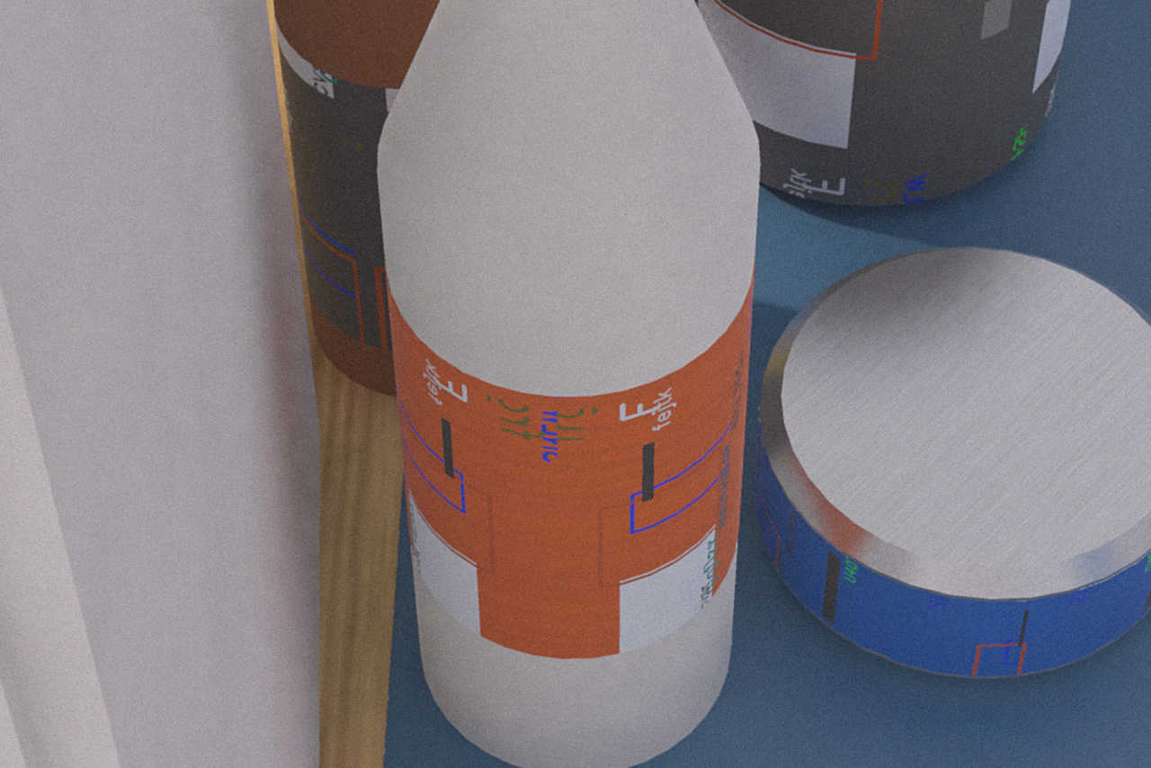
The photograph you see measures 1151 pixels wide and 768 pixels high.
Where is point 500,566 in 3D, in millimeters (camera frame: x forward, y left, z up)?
(505, 13, -31)

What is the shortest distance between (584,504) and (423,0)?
99 mm

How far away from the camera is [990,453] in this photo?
556 mm

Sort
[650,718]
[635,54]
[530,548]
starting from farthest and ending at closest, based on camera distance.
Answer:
[650,718], [530,548], [635,54]

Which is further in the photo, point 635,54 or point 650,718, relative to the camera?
point 650,718

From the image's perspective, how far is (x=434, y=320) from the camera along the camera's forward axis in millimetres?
463

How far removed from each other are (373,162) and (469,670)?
0.10 meters

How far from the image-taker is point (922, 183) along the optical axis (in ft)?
2.07

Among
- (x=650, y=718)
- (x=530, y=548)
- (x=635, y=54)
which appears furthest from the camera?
(x=650, y=718)

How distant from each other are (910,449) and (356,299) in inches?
4.52

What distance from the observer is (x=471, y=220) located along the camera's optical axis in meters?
0.44

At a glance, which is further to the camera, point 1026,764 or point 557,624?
point 1026,764

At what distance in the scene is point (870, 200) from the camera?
0.63 m

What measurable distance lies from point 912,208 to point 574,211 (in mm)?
217

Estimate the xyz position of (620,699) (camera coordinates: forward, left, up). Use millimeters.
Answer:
(535, -8, -57)

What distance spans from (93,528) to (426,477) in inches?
9.32

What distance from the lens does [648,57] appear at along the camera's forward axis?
1.408 feet

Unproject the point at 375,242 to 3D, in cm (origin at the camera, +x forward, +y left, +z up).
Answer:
(57.2, 3.9, 2.7)

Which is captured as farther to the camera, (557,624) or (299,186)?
(299,186)

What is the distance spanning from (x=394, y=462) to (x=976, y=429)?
11.9 centimetres

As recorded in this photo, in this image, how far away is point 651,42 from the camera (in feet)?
1.41

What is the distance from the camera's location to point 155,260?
324mm

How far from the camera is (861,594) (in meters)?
0.55
